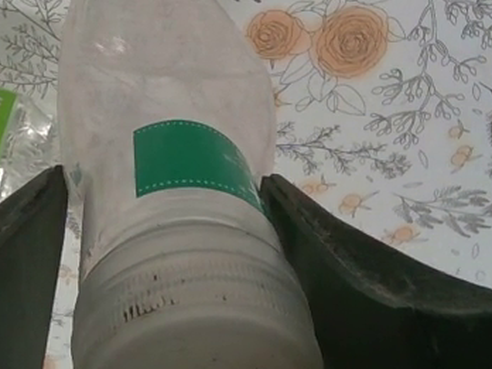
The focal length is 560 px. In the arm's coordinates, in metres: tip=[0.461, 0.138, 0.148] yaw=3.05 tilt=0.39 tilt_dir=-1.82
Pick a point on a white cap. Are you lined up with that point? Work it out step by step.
White cap: at (195, 349)
Where the gripper would land: (161, 179)
Offset right in the image ≈ 0.002 m
Offset up in the image ≈ 0.013 m (as if seen from straight overhead; perspective puts the point's pixel below the landing spot)
Image right, in the arm's axes = (cos(yaw), sin(yaw)) = (cos(3.05), sin(3.05)) = (-0.996, 0.091)
Image up, in the arm's axes = (-sin(yaw), cos(yaw)) = (-0.091, -0.996)
Move = offset right × image right + offset up × image up = 0.002 × (-0.996, 0.091) + 0.013 × (-0.091, -0.996) = (-0.003, -0.013) m
New position = tip + move = (0.461, 0.138) + (-0.003, -0.013) = (0.458, 0.125) m
Distance to move = √((-0.003)² + (-0.013)²) = 0.013 m
Lined up (within 0.02 m)? 0.013 < 0.02, so yes
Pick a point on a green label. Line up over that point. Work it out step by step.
Green label: at (180, 153)
Where the gripper would land: (161, 179)
Offset right in the image ≈ 0.003 m
Offset up in the image ≈ 0.019 m
Image right, in the arm's axes = (cos(yaw), sin(yaw)) = (cos(3.05), sin(3.05)) = (-0.996, 0.091)
Image up, in the arm's axes = (-sin(yaw), cos(yaw)) = (-0.091, -0.996)
Move = offset right × image right + offset up × image up = 0.003 × (-0.996, 0.091) + 0.019 × (-0.091, -0.996) = (-0.005, -0.019) m
New position = tip + move = (0.461, 0.138) + (-0.005, -0.019) = (0.456, 0.119) m
Distance to move = √((-0.005)² + (-0.019)²) = 0.01965 m
Lined up already (within 0.02 m)? 0.01965 < 0.02, so yes
